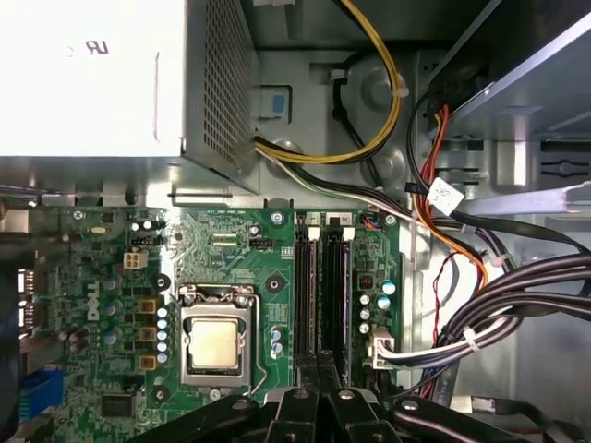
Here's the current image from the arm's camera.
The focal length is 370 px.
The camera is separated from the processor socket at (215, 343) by 9.2 inches.
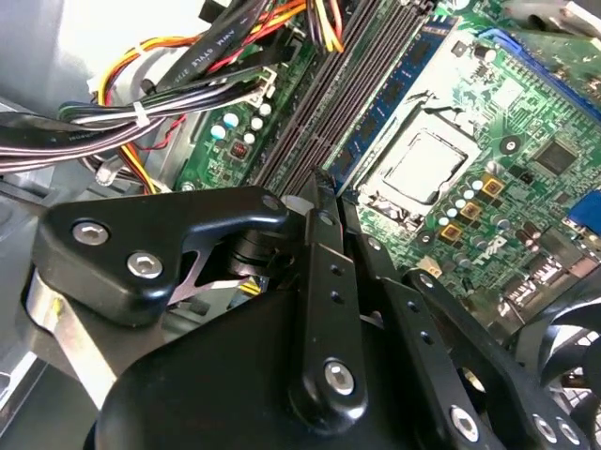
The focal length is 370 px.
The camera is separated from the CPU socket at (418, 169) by 8.4 inches.
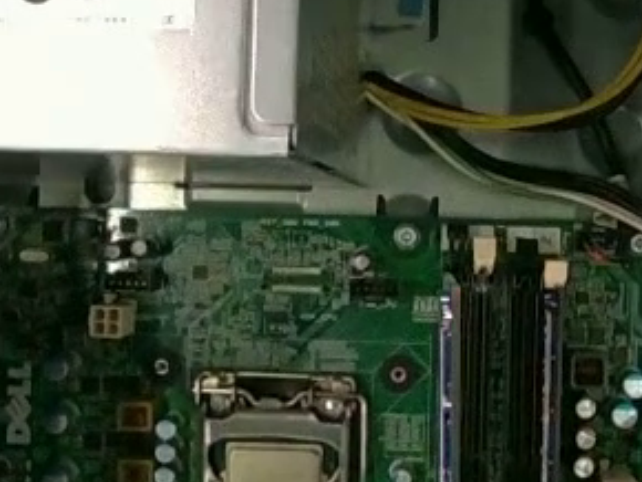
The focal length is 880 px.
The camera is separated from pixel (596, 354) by 10.4 inches.
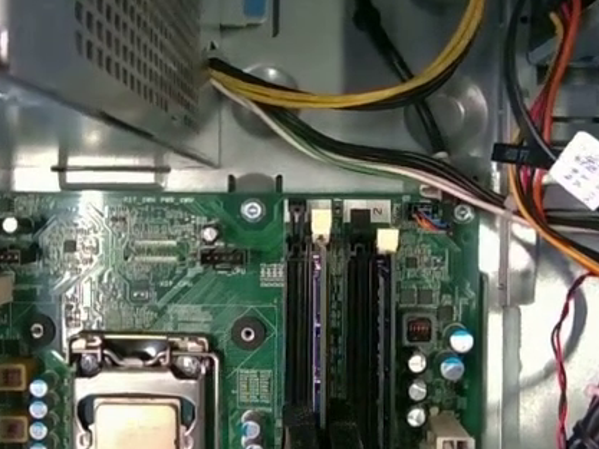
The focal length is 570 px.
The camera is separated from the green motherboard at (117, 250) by 7.9 inches.
